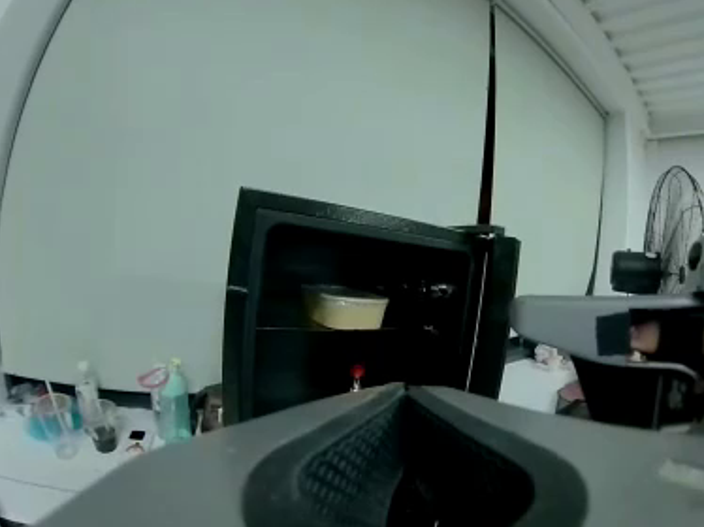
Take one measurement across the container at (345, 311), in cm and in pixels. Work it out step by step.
Physical size ~ 12.5 cm
Edge pixels: (306, 305), (384, 312)
Size in the image = sqrt((384 - 306)**2 + (312 - 305)**2) = 78 px
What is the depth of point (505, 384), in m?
1.40
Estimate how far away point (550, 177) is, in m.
1.65
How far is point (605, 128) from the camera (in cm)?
232.9
